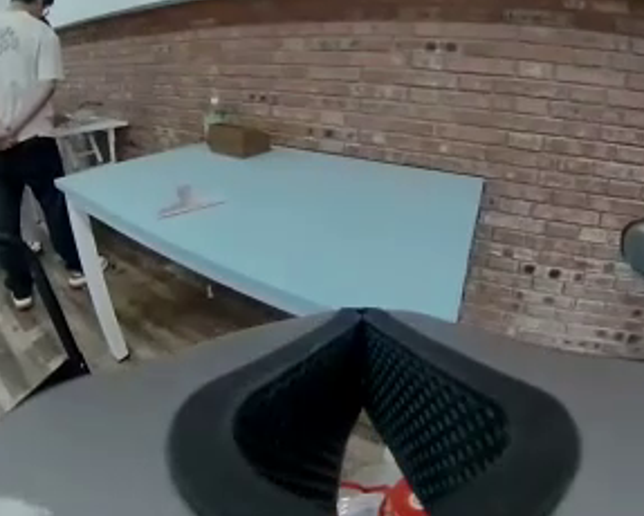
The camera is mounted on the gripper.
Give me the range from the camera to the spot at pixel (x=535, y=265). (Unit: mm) 1120 millimetres
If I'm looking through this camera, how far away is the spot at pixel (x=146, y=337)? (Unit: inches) 57.6 inches
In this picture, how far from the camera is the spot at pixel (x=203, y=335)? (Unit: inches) 59.2 inches
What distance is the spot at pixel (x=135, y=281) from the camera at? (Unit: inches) 70.1 inches
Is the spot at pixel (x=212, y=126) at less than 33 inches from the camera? no
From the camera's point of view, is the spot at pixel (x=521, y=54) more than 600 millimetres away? yes
